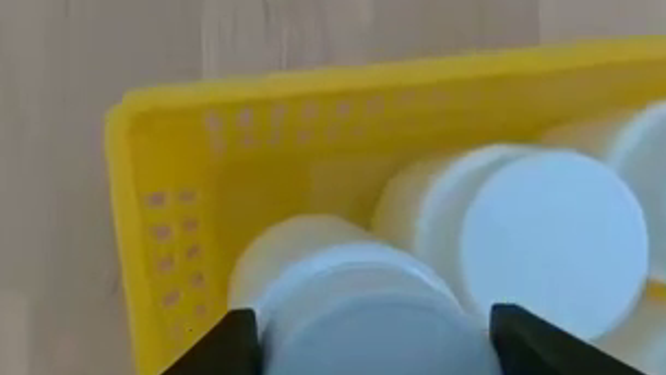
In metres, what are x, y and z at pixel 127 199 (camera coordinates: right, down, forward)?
(-0.040, 0.002, 0.136)

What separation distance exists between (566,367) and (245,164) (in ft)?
0.382

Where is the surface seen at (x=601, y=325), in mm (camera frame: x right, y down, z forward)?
(48, 25, 129)

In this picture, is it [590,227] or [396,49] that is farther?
[396,49]

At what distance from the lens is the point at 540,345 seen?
0.292ft

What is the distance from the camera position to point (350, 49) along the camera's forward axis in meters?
0.196

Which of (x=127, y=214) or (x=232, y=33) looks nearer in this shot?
(x=127, y=214)

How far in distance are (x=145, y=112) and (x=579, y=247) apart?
8.5 centimetres

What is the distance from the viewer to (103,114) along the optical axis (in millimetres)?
188

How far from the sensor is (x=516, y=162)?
126 mm

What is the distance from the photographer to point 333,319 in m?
0.094

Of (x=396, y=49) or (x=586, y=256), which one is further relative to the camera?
(x=396, y=49)

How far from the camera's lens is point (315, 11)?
0.640 feet

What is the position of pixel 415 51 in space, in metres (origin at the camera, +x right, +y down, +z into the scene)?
(0.023, -0.038, 0.199)

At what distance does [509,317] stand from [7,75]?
0.486 feet

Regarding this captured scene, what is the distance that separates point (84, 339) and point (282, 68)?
0.091 m

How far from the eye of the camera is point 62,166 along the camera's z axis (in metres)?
0.186

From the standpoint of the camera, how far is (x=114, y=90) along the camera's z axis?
0.188 m

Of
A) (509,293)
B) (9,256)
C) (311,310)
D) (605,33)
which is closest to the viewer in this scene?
(311,310)

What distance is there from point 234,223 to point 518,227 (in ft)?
0.269

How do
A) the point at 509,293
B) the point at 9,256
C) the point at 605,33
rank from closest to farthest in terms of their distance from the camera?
the point at 509,293 → the point at 9,256 → the point at 605,33

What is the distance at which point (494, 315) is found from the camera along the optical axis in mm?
103

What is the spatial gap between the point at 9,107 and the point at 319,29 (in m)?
0.086
